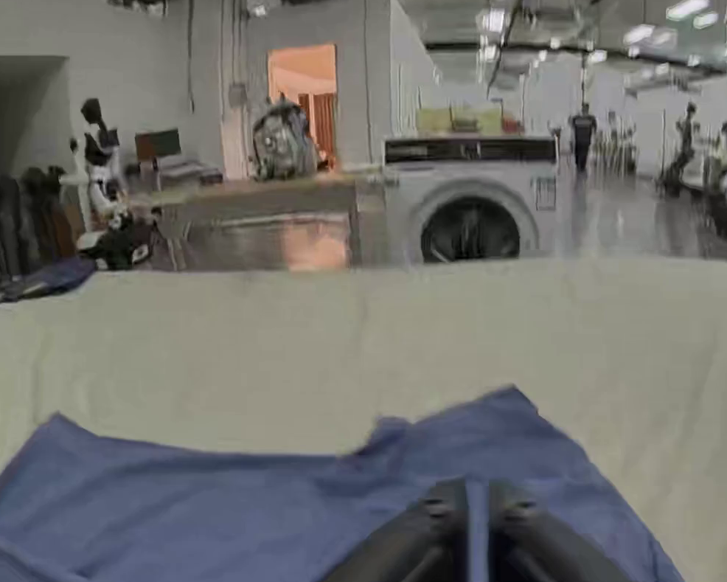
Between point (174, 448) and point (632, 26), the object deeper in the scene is point (632, 26).
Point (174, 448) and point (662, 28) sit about 9.02 m from each other.
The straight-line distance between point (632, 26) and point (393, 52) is 4.60 m.
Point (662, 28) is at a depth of 5.39 m.
